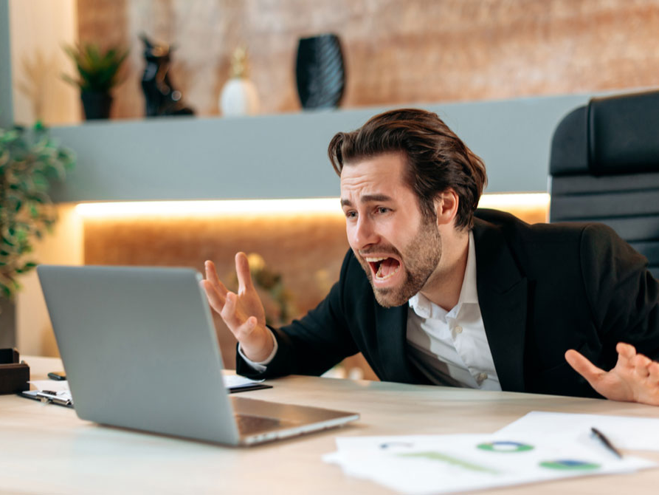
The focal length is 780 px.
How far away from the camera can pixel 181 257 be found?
3.41 meters

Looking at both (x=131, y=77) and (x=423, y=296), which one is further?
(x=131, y=77)

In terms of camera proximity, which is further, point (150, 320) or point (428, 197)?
point (428, 197)

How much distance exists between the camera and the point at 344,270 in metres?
1.66

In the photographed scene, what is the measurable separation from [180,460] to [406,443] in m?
0.26

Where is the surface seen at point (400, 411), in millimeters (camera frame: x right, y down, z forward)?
(101, 232, 1107)

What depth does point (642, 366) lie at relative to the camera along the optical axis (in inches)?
42.8

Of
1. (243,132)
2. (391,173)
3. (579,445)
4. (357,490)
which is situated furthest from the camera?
(243,132)

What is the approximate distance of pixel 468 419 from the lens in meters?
1.04

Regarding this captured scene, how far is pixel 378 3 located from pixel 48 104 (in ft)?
4.87

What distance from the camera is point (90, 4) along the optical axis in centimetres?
359

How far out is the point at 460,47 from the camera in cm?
302

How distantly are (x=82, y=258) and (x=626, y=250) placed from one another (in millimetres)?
2668

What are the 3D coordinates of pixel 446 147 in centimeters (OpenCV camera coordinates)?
(24, -20, 159)

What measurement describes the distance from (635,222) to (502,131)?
85cm

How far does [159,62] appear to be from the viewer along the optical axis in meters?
3.20

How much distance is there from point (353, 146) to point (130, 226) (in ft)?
6.98

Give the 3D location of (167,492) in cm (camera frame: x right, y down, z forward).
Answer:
(-16, 24, 77)

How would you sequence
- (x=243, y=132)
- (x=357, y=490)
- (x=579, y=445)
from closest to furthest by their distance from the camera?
1. (x=357, y=490)
2. (x=579, y=445)
3. (x=243, y=132)

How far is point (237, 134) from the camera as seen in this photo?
9.68 ft

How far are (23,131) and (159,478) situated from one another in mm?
2722

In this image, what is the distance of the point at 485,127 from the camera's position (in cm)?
257

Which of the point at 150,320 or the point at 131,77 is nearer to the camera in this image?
the point at 150,320
